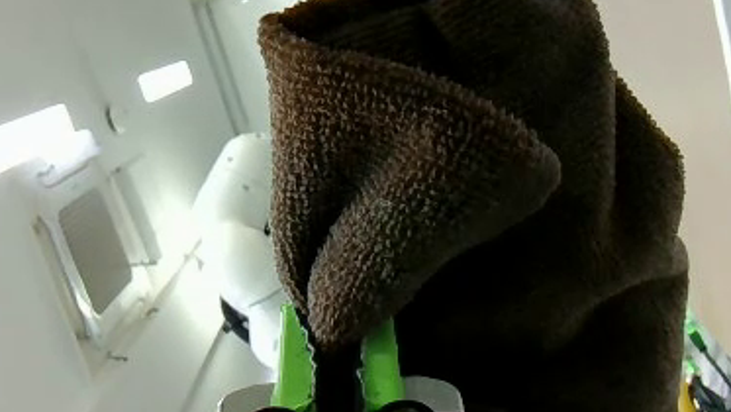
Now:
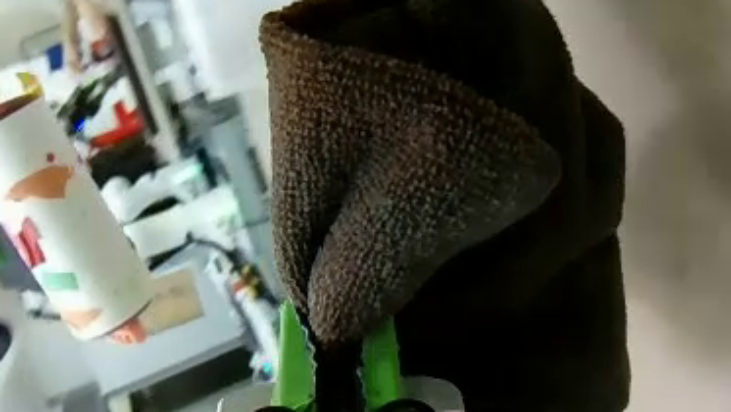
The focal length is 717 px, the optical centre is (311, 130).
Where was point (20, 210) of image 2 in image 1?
hidden
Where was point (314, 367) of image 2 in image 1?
on the gripper
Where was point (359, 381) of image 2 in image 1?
on the gripper
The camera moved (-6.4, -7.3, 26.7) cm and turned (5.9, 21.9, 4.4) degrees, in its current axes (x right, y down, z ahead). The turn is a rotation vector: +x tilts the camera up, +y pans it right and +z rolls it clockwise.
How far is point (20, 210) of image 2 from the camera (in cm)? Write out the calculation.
In image 1: hidden, so can't triangulate
Estimated depth ≈ 28.6 cm
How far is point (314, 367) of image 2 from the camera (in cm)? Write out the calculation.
In image 1: it moves with the camera, so can't triangulate
Estimated depth ≈ 12.8 cm
